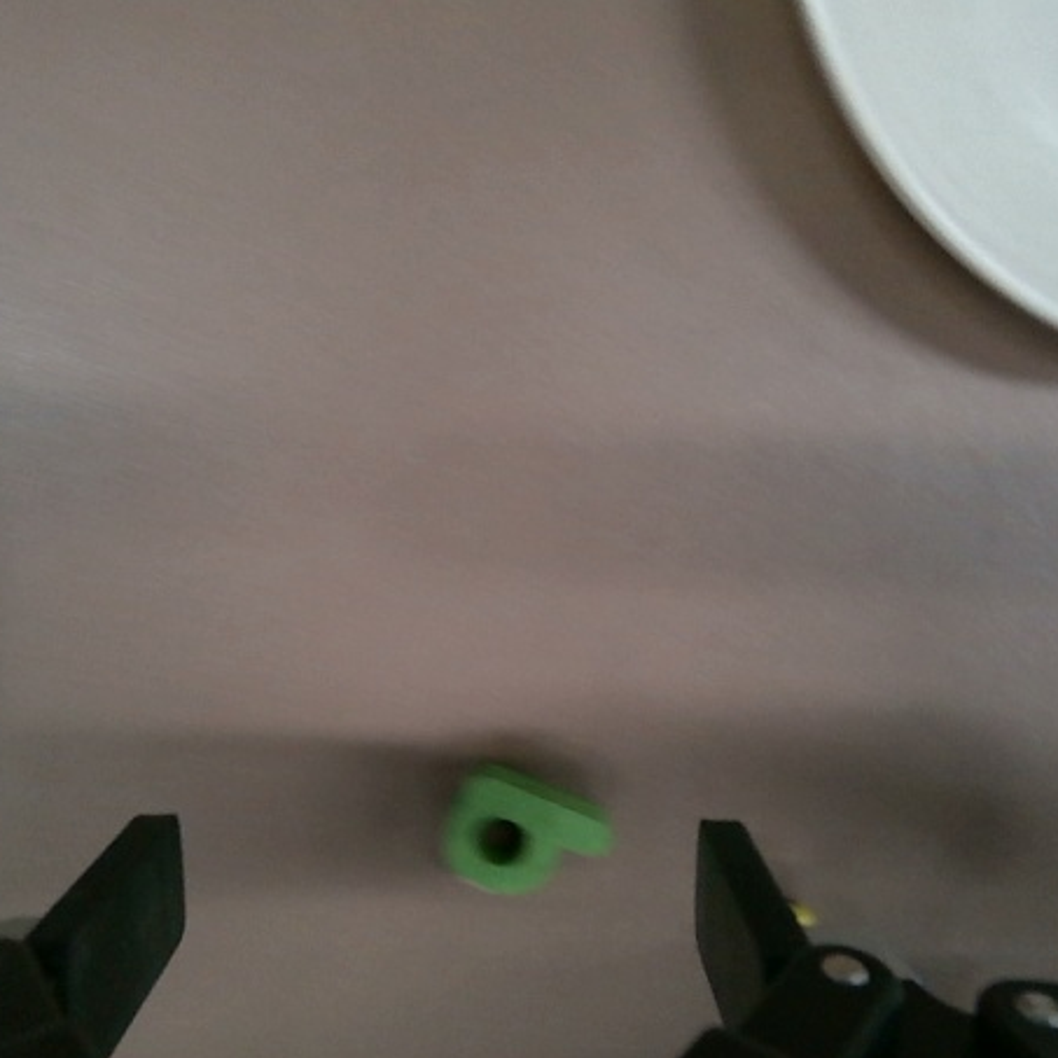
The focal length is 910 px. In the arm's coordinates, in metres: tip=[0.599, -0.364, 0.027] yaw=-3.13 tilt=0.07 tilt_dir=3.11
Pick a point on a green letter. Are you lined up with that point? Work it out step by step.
Green letter: pixel (524, 827)
Where the gripper would land: (438, 801)
Offset right in the image ≈ 0.019 m
Offset up in the image ≈ -0.003 m
Image right, in the arm's axes = (cos(yaw), sin(yaw)) = (cos(-3.13), sin(-3.13)) = (-1.000, -0.012)
Image up, in the arm's axes = (-sin(yaw), cos(yaw)) = (0.012, -1.000)
Move = offset right × image right + offset up × image up = 0.019 × (-1.000, -0.012) + (-0.003) × (0.012, -1.000) = (-0.019, 0.003) m
Goal = tip + move = (0.599, -0.364) + (-0.019, 0.003) = (0.580, -0.361) m
Distance to move = √((-0.019)² + 0.003²) = 0.019 m
Lined up (within 0.02 m)? 0.019 < 0.02, so yes
